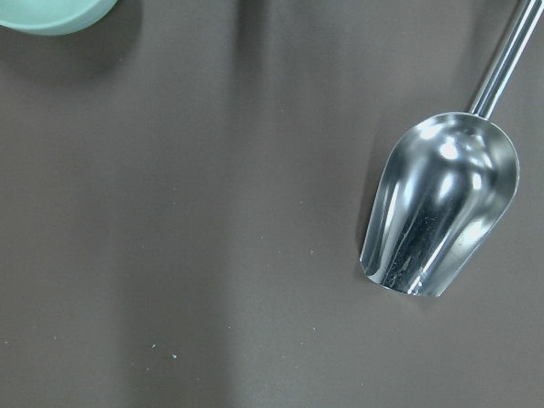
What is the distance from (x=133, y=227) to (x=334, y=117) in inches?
7.42

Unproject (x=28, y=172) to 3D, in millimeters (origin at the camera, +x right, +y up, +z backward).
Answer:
(-200, 26, -349)

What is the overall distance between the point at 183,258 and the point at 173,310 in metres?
0.044

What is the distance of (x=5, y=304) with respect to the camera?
348 mm

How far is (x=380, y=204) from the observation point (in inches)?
13.45

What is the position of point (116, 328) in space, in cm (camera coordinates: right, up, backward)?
(-12.8, -10.3, -34.8)

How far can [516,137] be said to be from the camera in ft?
1.147

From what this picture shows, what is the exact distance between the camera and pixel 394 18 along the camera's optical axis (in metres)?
0.350

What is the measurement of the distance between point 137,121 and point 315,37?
162mm

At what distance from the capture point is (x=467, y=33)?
35.0cm

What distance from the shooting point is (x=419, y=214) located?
0.331 meters

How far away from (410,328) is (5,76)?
39.4 centimetres

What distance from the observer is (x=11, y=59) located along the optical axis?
0.349 meters

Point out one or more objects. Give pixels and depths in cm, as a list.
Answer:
- metal scoop [439,210]: 32.8 cm

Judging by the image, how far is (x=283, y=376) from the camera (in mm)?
348
